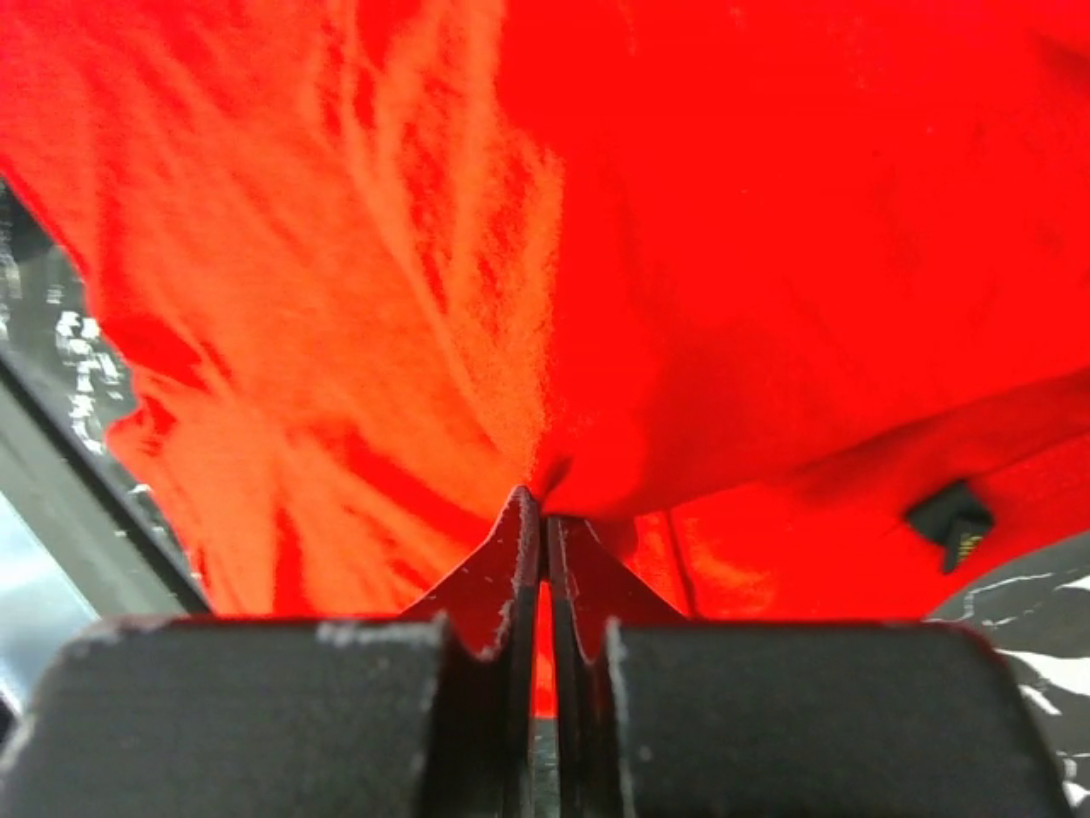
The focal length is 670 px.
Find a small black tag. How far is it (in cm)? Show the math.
Location: (951, 518)
Opposite edges: (933, 494), (973, 549)
Apparent span = √((973 − 933)² + (549 − 494)²) = 68 px
True span ≈ 1.4 cm
Depth = focal length × true span / apparent span = 670 × 1.4 / 68 = 13.8 cm
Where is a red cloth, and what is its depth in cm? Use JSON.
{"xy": [736, 264], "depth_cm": 14.8}
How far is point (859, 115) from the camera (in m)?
0.130
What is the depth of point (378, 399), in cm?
23.8
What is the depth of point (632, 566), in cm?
20.6
